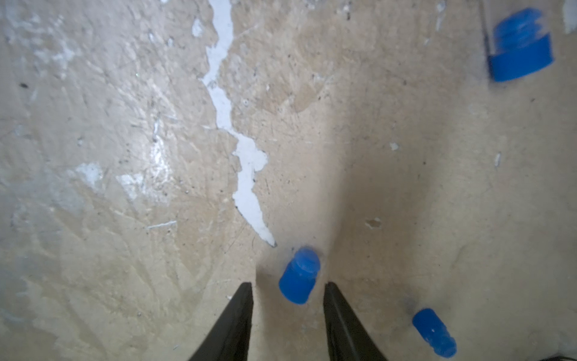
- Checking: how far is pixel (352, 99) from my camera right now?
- 85 mm.
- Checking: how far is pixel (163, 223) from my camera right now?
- 91 mm.
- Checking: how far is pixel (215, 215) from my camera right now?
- 93 mm.
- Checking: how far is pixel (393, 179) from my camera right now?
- 100 mm.
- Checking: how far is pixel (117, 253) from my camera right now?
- 93 mm.
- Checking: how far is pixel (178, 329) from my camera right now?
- 111 mm.
